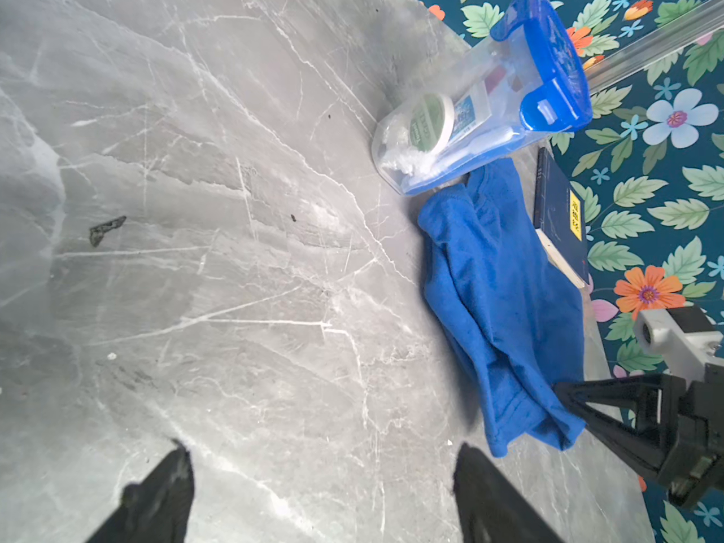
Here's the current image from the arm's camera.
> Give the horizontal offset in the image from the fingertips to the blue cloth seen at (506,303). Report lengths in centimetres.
18.0 centimetres to the right
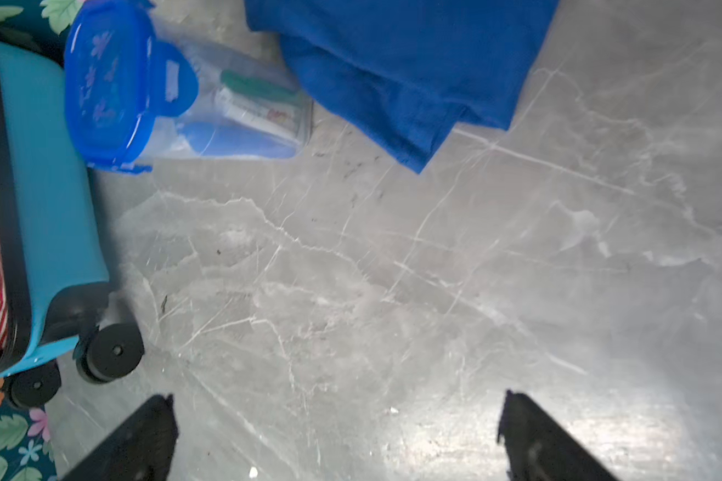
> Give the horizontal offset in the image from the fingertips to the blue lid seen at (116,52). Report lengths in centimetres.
10.6 centimetres to the left
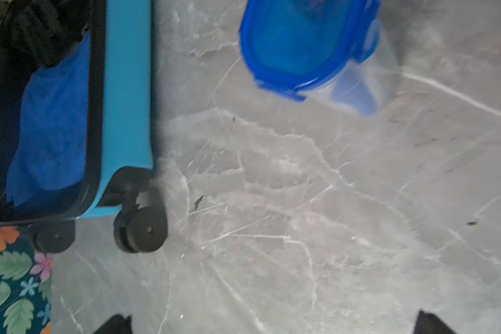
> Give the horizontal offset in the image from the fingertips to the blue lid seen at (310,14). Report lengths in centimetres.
2.6 centimetres to the right
